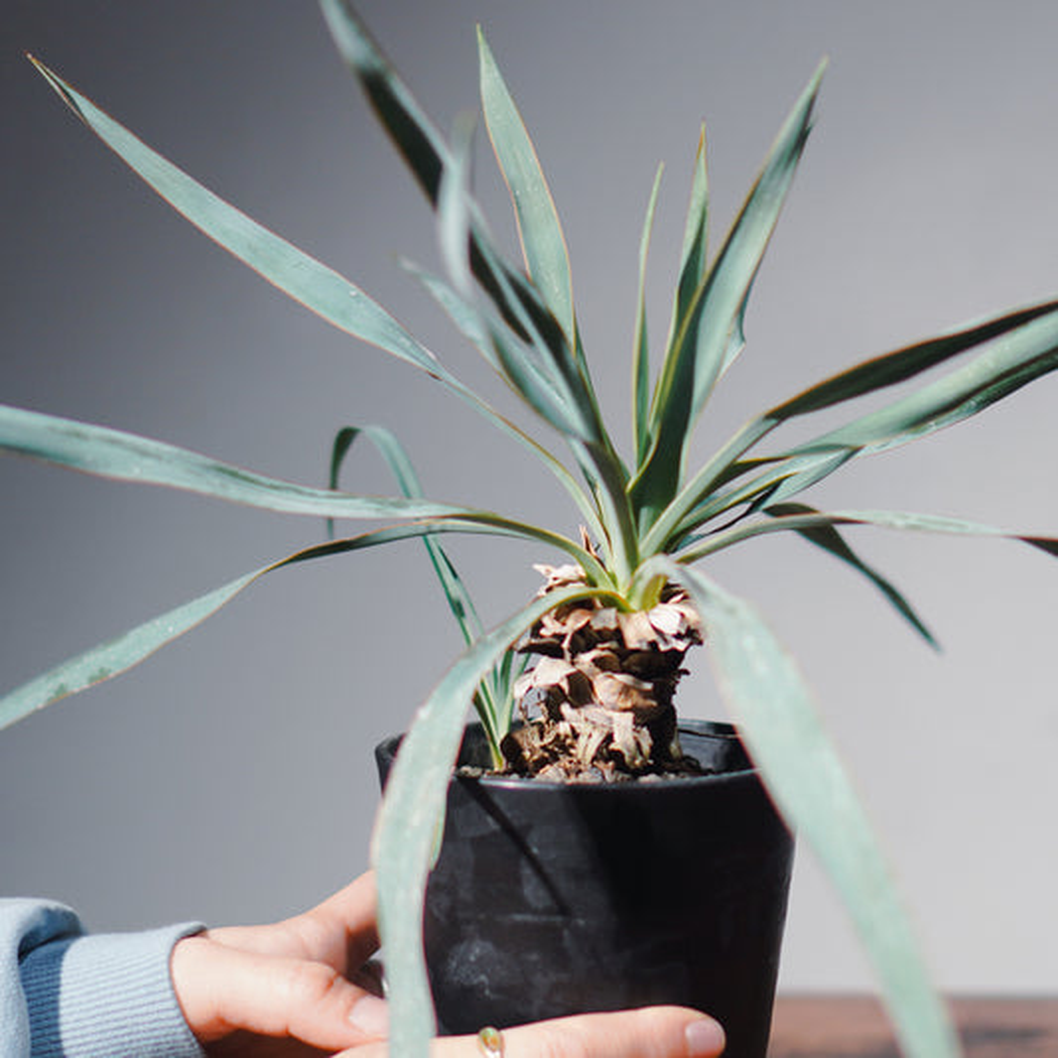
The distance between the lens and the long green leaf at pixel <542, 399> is 37.6 centimeters.
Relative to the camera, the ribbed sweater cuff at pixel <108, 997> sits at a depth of 53.4 centimeters.
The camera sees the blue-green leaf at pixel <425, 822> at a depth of 35.3 centimeters.
